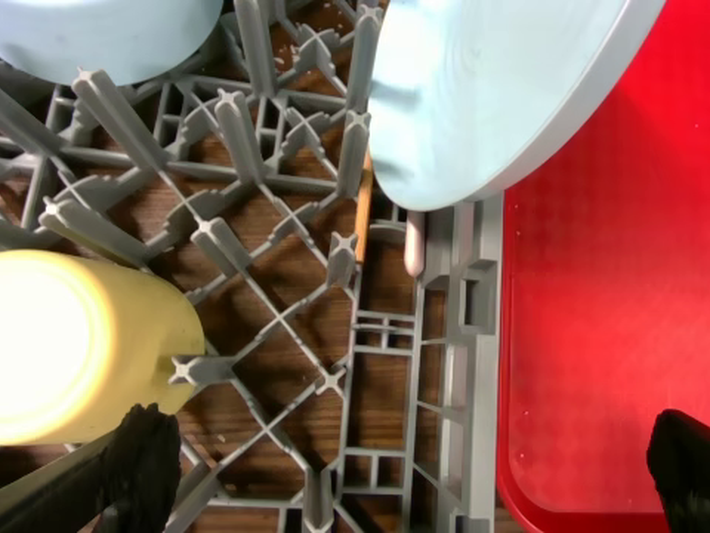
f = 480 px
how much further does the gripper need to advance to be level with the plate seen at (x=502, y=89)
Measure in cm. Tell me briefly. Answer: 11.5 cm from the fingertips.
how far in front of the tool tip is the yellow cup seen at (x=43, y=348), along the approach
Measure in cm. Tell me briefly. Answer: Close to 4.1 cm.
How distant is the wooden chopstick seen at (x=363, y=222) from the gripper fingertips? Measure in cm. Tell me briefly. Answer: 16.5 cm in a straight line.
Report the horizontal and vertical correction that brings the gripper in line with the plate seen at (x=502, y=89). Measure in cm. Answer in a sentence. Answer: Shift 3.2 cm right and 5.4 cm up.
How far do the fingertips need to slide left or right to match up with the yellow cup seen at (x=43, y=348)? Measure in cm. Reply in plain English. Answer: 10.6 cm left to line up with the yellow cup seen at (x=43, y=348).
